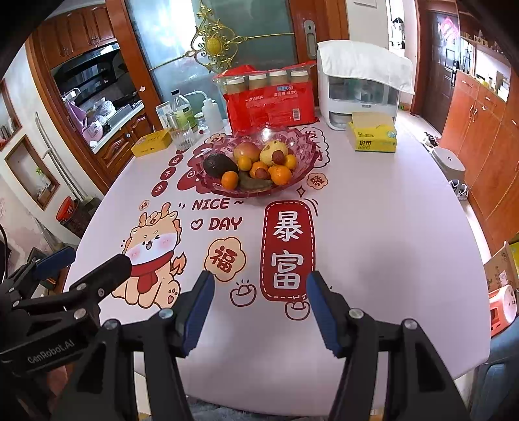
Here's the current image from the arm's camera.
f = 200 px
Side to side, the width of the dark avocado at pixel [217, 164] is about 6.4 centimeters.
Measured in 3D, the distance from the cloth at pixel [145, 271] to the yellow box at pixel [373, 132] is 66.7 centimeters.
